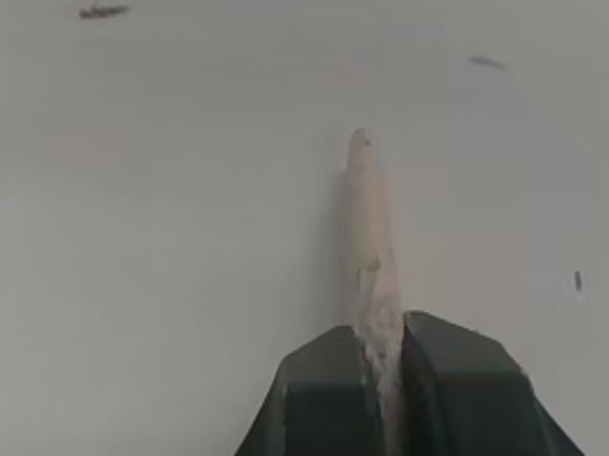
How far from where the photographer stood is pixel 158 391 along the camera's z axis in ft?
0.334

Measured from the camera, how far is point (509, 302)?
11.0 centimetres

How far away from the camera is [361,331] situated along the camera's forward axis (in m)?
0.096

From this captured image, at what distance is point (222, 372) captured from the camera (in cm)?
10.3

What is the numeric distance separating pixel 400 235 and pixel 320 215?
1.1 cm

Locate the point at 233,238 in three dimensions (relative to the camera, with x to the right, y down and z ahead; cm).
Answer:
(-0.9, 0.1, 11.4)

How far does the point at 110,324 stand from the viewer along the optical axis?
4.20 inches

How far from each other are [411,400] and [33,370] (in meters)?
0.046

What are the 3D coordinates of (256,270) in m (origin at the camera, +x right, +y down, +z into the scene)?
(-0.006, 0.005, 0.112)

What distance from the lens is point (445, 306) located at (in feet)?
0.360

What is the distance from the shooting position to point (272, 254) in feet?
0.371

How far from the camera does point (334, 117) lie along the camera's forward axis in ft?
0.419

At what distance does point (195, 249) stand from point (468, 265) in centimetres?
3.5

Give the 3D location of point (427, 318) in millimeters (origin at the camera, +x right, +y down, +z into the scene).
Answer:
(13, 10, 94)

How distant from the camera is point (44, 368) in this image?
103 mm
